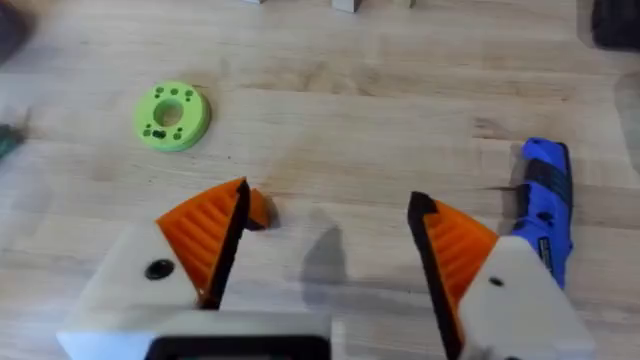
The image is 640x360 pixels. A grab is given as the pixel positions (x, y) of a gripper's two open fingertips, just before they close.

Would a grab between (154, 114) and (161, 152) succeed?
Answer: No

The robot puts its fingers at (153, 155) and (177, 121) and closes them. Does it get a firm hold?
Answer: Yes

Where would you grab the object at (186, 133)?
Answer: [[140, 148], [174, 118]]

